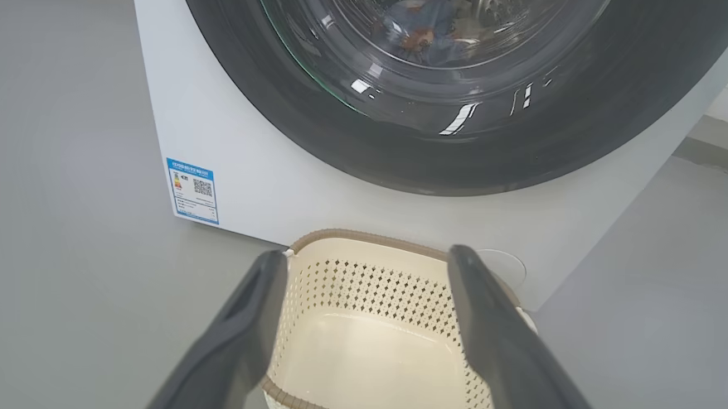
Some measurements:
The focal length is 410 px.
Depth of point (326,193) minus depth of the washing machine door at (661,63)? Roughly 22.3 centimeters
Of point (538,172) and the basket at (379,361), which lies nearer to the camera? Point (538,172)
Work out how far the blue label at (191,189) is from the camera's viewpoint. Roughly 56.8 centimeters
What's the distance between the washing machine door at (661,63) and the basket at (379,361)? Roughly 44.5 centimeters
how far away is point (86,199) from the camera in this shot Roughly 63.8 centimeters
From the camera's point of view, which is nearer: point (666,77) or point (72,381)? Point (666,77)
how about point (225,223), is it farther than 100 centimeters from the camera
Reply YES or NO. NO
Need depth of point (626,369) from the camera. Roughly 57.9 centimeters
